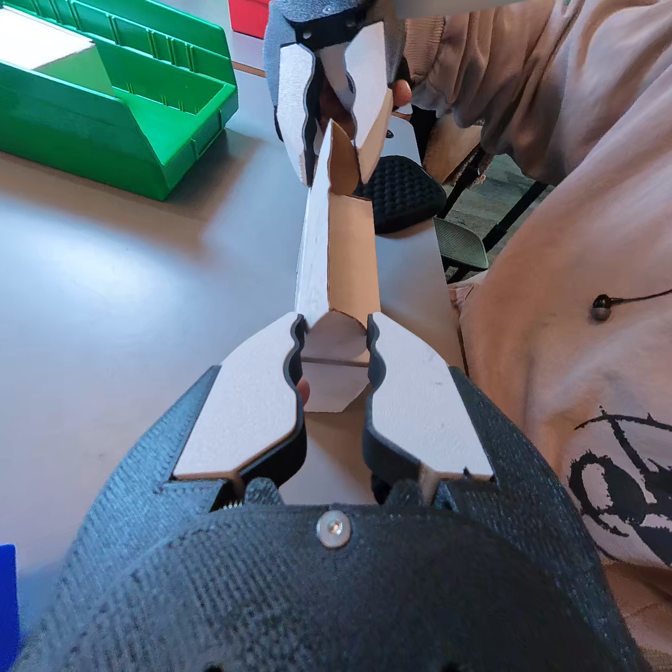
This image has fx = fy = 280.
Along the viewing direction, how far away is the mailer box at pixel 338,254? Roughly 16.3 cm.
Does pixel 328,131 or the red bin at pixel 247,18 sit farther from the camera? The red bin at pixel 247,18.
Compared with pixel 570,186, is the black chair seat at pixel 400,193 farther from the camera? Yes.
